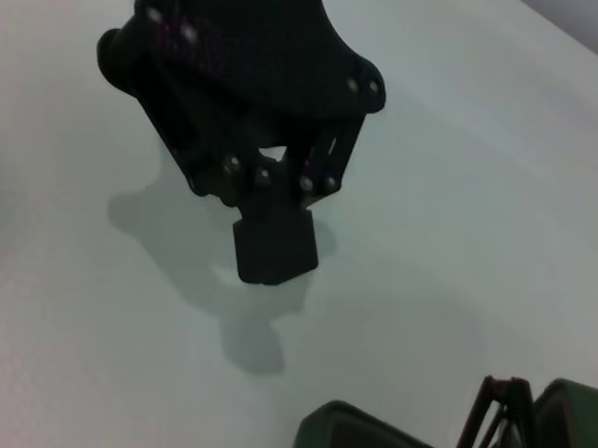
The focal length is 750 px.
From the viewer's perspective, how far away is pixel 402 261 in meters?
0.390

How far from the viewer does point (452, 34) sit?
580 mm

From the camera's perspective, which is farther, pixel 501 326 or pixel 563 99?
pixel 563 99

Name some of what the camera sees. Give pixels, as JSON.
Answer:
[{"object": "black glasses", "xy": [482, 438]}]

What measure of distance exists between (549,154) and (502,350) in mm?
207

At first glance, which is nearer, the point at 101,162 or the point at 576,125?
the point at 101,162

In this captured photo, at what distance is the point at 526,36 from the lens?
0.647 m

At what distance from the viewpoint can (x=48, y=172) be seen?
0.331m

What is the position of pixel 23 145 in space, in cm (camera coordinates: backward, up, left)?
(-33.2, 3.4, 11.9)

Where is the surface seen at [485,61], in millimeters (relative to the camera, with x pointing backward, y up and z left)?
(-580, 124, -142)

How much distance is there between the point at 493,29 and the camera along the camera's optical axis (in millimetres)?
624

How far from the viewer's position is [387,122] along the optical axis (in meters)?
0.460

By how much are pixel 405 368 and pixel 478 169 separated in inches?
7.08

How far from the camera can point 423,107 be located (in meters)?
0.493

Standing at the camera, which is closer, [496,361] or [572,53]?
[496,361]

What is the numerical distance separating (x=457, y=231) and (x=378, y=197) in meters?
0.054

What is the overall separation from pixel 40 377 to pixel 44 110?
127 mm

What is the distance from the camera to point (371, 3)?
1.776 feet
